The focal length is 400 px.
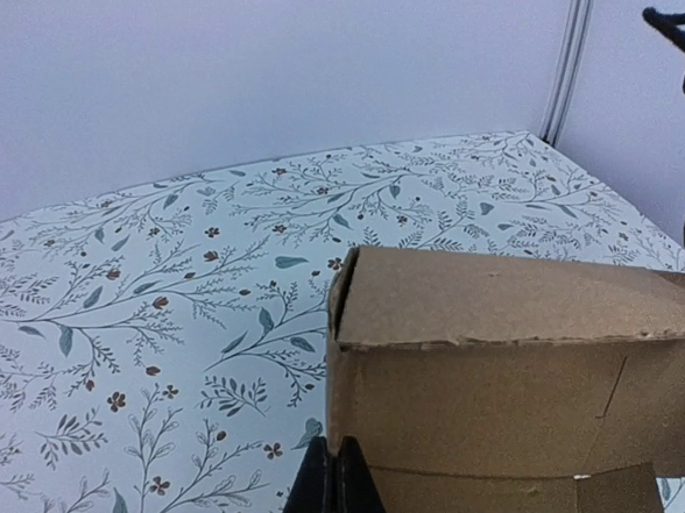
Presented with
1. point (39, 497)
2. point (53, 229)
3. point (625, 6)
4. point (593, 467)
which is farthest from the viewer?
point (625, 6)

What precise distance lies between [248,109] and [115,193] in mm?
212

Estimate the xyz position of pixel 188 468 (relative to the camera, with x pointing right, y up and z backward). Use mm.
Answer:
(-103, -144, -229)

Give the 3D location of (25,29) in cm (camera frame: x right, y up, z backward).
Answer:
(-36.1, 25.9, -30.0)

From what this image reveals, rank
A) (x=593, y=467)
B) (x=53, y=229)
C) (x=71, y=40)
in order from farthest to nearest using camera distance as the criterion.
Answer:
(x=53, y=229), (x=71, y=40), (x=593, y=467)

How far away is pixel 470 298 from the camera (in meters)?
0.09

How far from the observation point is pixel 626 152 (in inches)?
22.09

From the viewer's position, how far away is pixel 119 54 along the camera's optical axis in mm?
374

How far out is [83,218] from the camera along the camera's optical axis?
16.86 inches

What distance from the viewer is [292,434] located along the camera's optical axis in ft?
0.84

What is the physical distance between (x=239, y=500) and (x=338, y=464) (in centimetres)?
18.7

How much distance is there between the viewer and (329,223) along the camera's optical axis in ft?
1.43

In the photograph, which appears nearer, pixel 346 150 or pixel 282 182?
pixel 282 182

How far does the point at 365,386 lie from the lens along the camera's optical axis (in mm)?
141

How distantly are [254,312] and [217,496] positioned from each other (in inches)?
6.32

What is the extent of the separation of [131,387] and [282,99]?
0.40 metres

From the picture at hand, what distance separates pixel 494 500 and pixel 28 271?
1.565 ft

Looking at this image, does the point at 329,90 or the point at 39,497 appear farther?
the point at 329,90

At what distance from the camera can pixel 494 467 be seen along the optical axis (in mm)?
152

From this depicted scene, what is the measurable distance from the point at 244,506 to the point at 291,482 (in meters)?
0.04

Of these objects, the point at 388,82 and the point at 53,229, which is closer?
the point at 53,229

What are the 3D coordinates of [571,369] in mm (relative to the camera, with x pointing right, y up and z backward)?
(95, -47, -142)

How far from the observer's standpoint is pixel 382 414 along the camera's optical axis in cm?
14.7
